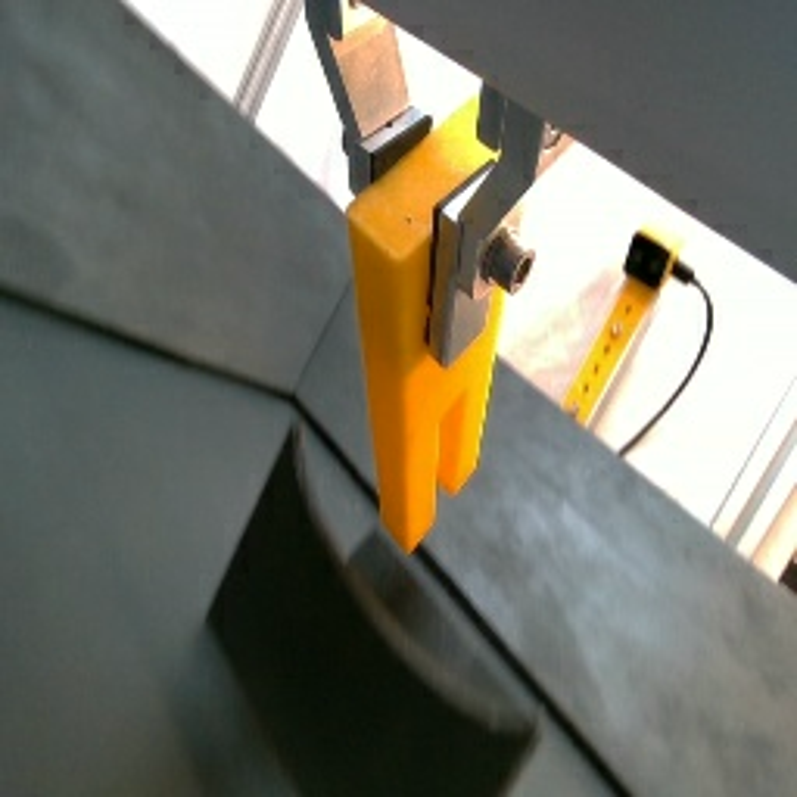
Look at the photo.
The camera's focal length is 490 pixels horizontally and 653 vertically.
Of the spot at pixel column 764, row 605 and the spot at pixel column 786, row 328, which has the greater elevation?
It's the spot at pixel column 786, row 328.

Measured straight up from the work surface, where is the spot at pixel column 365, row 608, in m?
It's 0.055 metres up.

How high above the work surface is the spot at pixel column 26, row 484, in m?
It's 0.000 metres up.

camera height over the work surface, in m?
The camera is at 0.130 metres.

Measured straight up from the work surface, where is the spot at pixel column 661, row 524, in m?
Its height is 0.125 metres.

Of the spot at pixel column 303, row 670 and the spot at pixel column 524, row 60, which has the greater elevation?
The spot at pixel column 524, row 60 is higher.

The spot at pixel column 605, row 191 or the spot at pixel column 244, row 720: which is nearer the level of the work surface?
It's the spot at pixel column 244, row 720.

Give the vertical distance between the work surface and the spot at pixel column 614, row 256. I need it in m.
It's 0.293 metres up.

